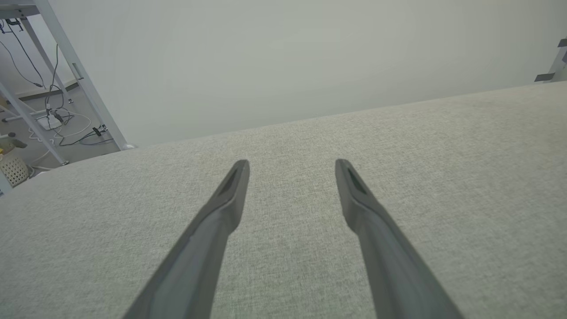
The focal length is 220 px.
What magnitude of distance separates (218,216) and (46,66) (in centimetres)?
276.8

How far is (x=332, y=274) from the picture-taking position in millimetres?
128

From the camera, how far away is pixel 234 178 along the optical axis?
0.091 metres

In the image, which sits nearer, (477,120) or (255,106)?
(477,120)

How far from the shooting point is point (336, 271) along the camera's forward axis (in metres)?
0.129

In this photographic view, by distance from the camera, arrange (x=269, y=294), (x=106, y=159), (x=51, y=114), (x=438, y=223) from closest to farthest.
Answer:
(x=269, y=294), (x=438, y=223), (x=106, y=159), (x=51, y=114)

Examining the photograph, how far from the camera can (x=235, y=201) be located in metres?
0.080

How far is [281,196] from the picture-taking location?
0.185 metres

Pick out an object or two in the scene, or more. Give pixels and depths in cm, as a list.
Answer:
- pale wall (288, 58): 47.7 cm

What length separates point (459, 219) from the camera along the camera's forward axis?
0.481 ft

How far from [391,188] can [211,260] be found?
0.516 ft

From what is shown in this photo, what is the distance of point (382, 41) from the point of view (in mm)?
474

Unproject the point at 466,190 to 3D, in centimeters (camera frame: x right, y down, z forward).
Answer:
(14.4, 3.1, 16.6)

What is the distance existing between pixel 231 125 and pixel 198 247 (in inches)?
20.29

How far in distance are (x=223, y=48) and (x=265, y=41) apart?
0.089 meters

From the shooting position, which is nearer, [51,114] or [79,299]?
[79,299]

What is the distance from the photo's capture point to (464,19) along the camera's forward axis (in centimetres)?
46.4

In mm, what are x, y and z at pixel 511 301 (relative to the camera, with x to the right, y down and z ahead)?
(120, 80, 104)
